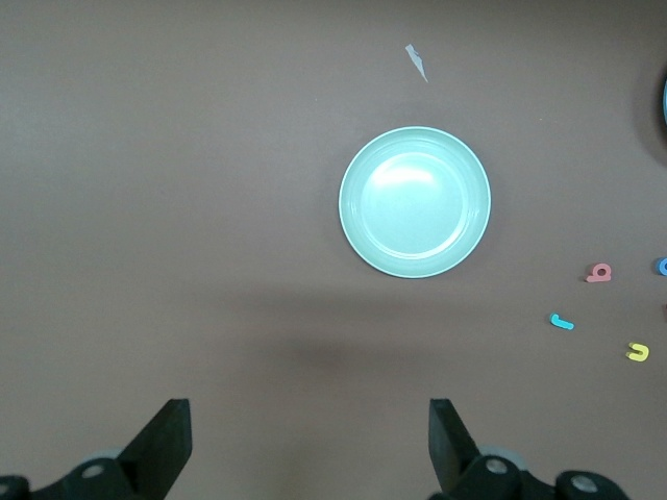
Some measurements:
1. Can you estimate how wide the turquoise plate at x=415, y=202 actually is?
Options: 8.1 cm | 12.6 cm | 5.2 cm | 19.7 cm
19.7 cm
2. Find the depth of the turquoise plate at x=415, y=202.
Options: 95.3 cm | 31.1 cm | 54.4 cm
54.4 cm
